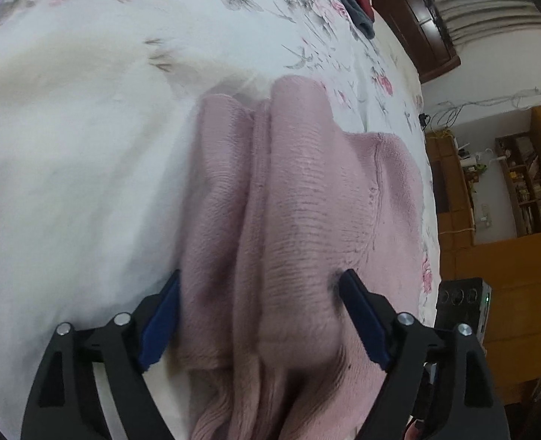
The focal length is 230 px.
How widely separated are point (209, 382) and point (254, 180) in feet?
0.35

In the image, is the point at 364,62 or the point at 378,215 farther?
the point at 364,62

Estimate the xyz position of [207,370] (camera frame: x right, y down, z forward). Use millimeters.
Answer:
(-29, 71, 87)

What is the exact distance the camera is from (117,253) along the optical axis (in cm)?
7.6

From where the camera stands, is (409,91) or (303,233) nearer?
(303,233)

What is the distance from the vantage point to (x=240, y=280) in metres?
0.10

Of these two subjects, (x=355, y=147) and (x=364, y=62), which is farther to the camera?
(x=364, y=62)

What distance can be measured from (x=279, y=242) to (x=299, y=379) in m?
0.07

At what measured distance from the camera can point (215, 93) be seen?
12.1cm

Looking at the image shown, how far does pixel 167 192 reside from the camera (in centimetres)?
9.7

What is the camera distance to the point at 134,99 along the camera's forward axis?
8.3 centimetres

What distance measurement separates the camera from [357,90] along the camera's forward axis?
349 millimetres

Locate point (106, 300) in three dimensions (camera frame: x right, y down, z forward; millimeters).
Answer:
(-65, 33, 69)

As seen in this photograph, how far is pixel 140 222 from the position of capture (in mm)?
86

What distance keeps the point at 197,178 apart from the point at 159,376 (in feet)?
0.32

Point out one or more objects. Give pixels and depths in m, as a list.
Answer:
- pink sweater [301, 212]: 0.094 m

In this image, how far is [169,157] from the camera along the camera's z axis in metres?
0.10

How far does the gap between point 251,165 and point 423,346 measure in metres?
0.11
